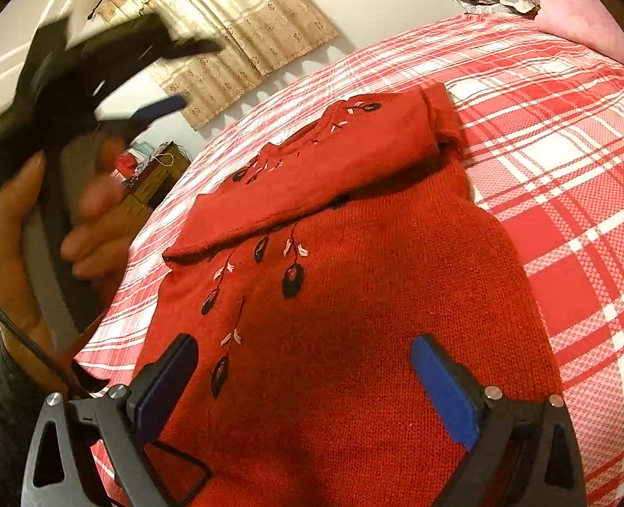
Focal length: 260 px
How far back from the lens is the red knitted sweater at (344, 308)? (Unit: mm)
138 mm
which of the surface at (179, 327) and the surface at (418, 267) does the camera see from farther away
the surface at (179, 327)
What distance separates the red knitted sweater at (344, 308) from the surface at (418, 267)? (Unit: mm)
45 mm
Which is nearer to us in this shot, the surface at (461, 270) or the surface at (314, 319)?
the surface at (461, 270)
